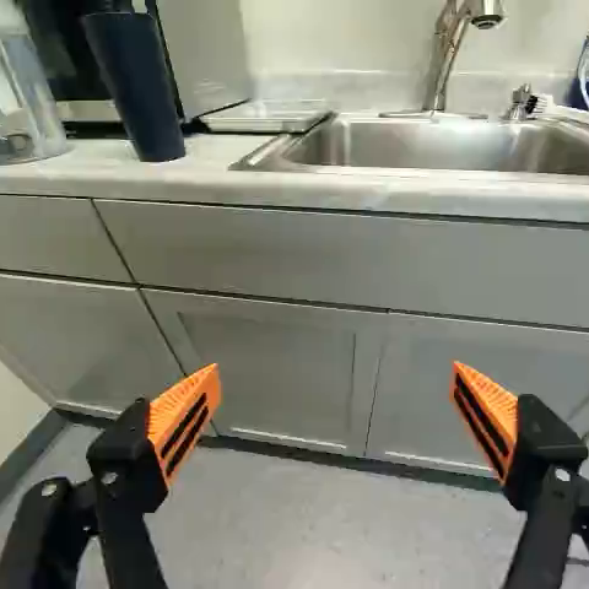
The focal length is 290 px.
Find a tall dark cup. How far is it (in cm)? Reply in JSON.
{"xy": [135, 86], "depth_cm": 36.7}
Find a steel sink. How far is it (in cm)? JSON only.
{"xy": [444, 145], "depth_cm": 70.6}
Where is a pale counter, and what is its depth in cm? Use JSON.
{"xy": [217, 162], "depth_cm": 42.0}
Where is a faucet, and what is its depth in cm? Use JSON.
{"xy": [444, 55], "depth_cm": 60.4}
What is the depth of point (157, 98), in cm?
38.8
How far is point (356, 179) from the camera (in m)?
0.36
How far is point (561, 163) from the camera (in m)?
0.59
